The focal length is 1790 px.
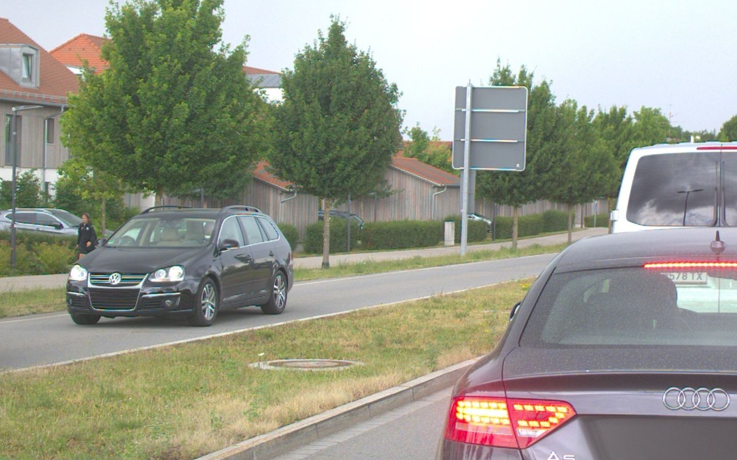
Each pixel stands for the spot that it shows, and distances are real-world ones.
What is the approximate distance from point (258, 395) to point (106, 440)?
2.63 metres

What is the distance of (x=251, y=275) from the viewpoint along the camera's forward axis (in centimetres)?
2267

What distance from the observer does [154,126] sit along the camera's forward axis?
37943mm

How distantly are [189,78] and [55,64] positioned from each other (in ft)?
139

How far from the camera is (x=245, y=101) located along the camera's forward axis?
38798 millimetres

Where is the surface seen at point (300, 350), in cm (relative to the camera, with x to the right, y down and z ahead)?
(-65, 116, 1728)

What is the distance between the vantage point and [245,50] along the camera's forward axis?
3865 cm

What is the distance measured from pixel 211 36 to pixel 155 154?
295cm

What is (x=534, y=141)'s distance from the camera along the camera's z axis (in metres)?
60.4

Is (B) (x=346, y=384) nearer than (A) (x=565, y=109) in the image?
Yes

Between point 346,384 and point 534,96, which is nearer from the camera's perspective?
point 346,384

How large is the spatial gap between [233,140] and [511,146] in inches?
936

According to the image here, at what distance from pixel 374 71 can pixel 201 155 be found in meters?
12.5

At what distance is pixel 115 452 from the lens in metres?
10.2

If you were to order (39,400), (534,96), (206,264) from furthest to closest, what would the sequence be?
(534,96)
(206,264)
(39,400)

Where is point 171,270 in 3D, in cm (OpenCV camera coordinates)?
(-234, 47, 2128)

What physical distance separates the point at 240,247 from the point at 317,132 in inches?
1093

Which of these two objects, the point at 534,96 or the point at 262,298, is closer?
the point at 262,298

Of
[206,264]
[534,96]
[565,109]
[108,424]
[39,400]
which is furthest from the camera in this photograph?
[565,109]

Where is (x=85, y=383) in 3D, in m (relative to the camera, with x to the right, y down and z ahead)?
(-2.18, 1.17, 13.76)

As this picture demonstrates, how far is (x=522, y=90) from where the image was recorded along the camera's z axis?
2380 inches

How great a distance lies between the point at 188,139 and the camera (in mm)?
38058

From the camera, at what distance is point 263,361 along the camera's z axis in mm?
16306
